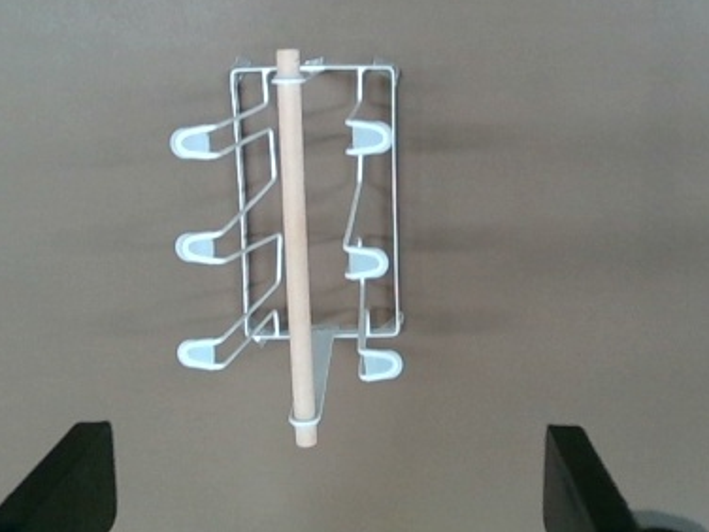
the holder near x=298, y=244 L/R = Left.
fingertips to the holder near x=298, y=244 along approach axis = 27.6 cm.
